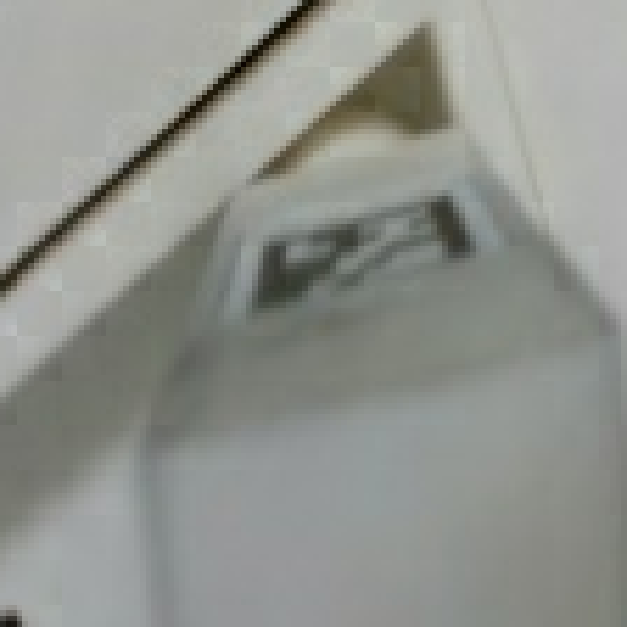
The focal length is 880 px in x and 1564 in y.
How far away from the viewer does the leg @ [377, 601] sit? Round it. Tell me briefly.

Roughly 0.06 m.

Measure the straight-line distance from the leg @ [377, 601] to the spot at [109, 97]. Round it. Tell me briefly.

Approximately 0.07 m.

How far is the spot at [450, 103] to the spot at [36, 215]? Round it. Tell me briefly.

Somewhere around 0.06 m.

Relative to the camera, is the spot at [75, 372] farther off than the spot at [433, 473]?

yes

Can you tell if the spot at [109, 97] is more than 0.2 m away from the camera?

no

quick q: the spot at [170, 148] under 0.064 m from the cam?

no

